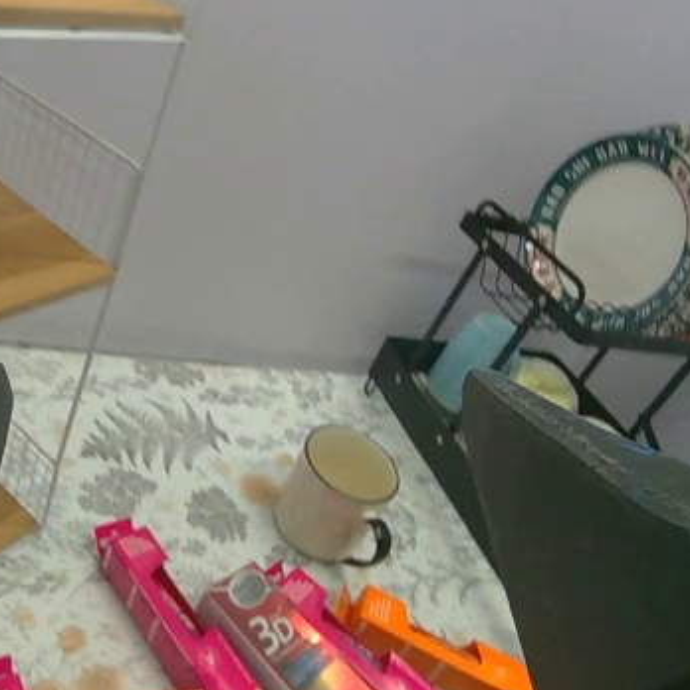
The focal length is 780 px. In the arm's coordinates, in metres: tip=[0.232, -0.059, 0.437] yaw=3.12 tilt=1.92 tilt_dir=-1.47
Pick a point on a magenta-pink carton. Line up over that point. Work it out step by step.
Magenta-pink carton: at (197, 655)
Going straight down, the gripper lands: below the picture
Error right in the picture ≈ 0.104 m
Error up in the picture ≈ 0.218 m
Picture right, in the arm's axes = (cos(yaw), sin(yaw)) = (cos(3.12), sin(3.12)) = (-1.000, 0.022)
Picture up, in the arm's axes = (-sin(yaw), cos(yaw)) = (-0.022, -1.000)
Move = error right × picture right + error up × picture up = 0.104 × (-1.000, 0.022) + 0.218 × (-0.022, -1.000) = (-0.109, -0.216) m
New position = tip + move = (0.232, -0.059) + (-0.109, -0.216) = (0.123, -0.275) m
Length of the move = √((-0.109)² + (-0.216)²) = 0.242 m
Lined up to begin with (within 0.02 m)? 0.242 ≥ 0.02, so no
